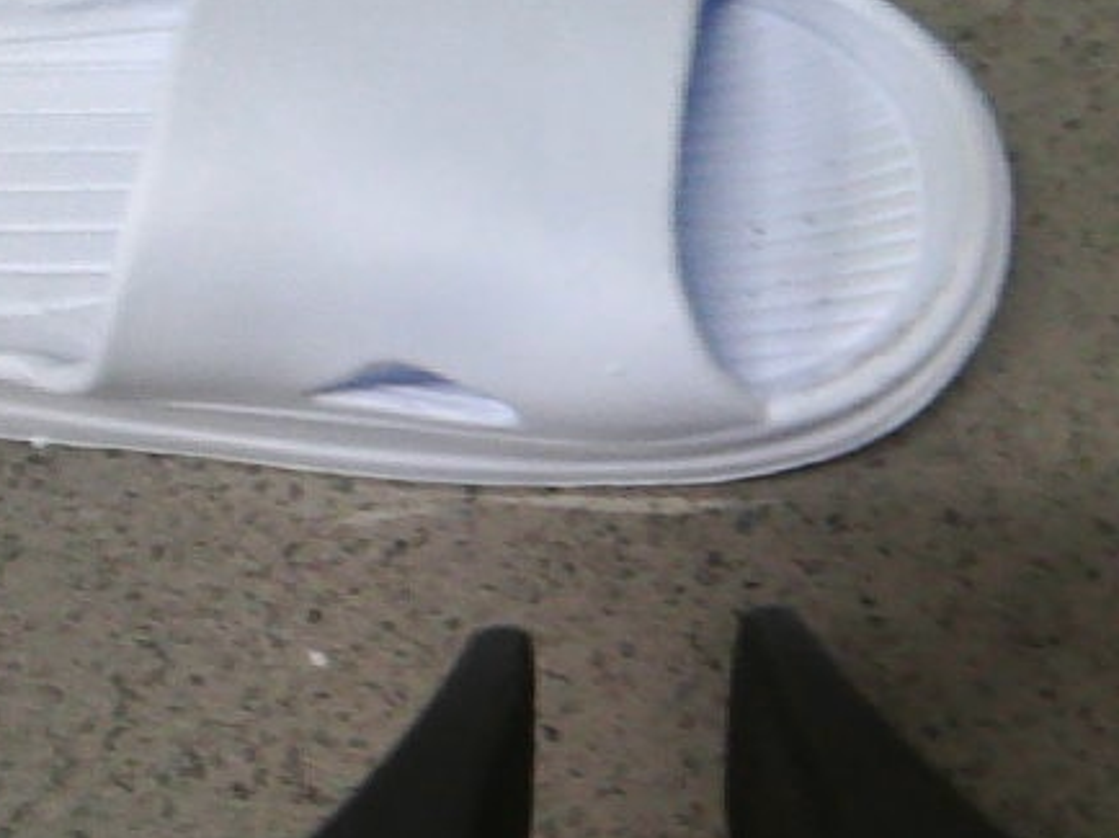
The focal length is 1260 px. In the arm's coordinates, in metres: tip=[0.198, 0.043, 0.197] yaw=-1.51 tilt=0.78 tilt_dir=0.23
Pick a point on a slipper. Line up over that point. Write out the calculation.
Slipper: at (326, 184)
Going straight down, the gripper lands at: (736, 787)
Gap right in the image ≈ -0.046 m
Gap up in the image ≈ 0.078 m
Image right, in the arm's axes = (cos(yaw), sin(yaw)) = (cos(-1.51), sin(-1.51)) = (0.061, -0.998)
Image up, in the arm's axes = (-sin(yaw), cos(yaw)) = (0.998, 0.061)
Move = gap right * image right + gap up * image up = -0.046 * (0.061, -0.998) + 0.078 * (0.998, 0.061) = (0.075, 0.051) m
Goal = tip + move = (0.198, 0.043) + (0.075, 0.051) = (0.273, 0.094) m
Length of the move = sqrt(0.075^2 + 0.051^2) = 0.091 m
Lined up already (within 0.02 m)? 0.091 >= 0.02, so no
